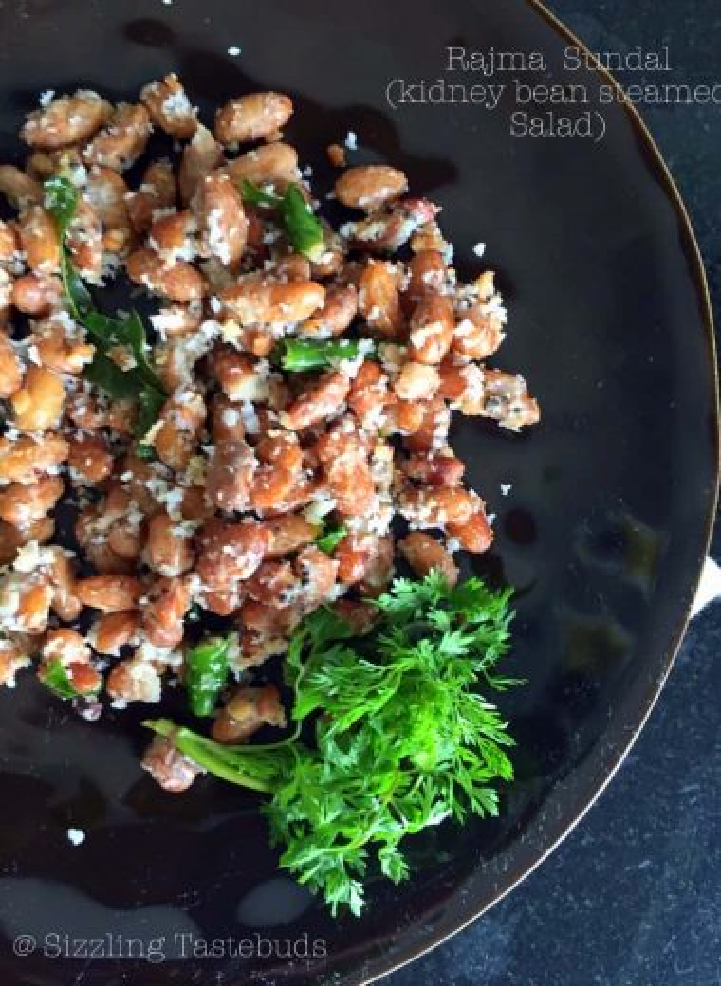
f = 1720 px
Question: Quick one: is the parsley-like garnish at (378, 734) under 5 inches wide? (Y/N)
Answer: Y

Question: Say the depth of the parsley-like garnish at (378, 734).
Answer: Roughly 15.6 inches

